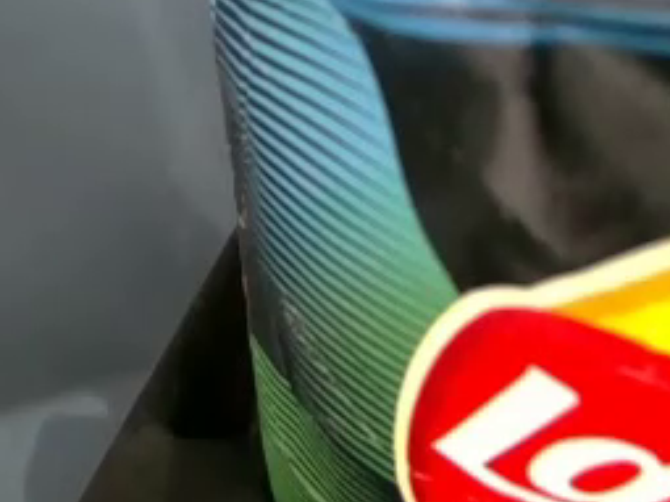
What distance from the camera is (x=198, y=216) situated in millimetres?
223

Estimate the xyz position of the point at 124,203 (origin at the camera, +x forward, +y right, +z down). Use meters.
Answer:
(0.221, -0.053, -0.012)

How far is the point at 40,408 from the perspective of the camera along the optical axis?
19.7 cm

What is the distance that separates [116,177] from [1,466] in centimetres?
7.5

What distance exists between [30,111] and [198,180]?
4.7 cm

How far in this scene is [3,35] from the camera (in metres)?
0.236

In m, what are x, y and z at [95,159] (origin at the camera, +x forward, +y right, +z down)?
(0.225, -0.061, -0.024)

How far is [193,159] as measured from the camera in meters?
0.230

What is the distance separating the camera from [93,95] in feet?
0.764

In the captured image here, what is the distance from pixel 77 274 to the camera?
212mm

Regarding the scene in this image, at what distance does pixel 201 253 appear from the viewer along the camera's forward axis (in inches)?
8.63

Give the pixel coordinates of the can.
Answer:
(668, 272)

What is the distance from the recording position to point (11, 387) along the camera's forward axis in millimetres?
198
